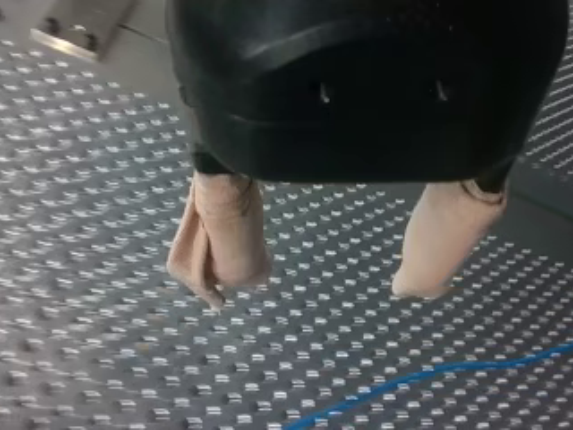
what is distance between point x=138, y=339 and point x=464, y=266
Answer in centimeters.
28.8
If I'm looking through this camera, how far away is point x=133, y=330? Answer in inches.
13.3
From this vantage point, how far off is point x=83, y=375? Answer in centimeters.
31.3
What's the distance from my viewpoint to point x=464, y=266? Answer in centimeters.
47.8
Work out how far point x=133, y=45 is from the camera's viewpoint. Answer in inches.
18.5
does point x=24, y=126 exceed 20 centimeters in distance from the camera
yep
